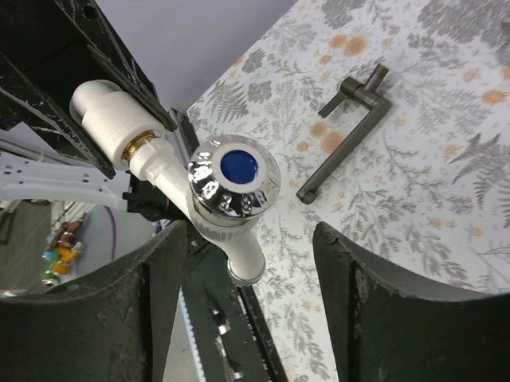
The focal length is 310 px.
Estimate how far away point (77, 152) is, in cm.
20.8
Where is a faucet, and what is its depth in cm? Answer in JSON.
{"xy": [358, 91], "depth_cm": 47.1}
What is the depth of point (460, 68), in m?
0.42
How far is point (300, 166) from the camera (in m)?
0.52
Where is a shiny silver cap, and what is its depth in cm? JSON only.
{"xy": [234, 178], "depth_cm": 12.1}
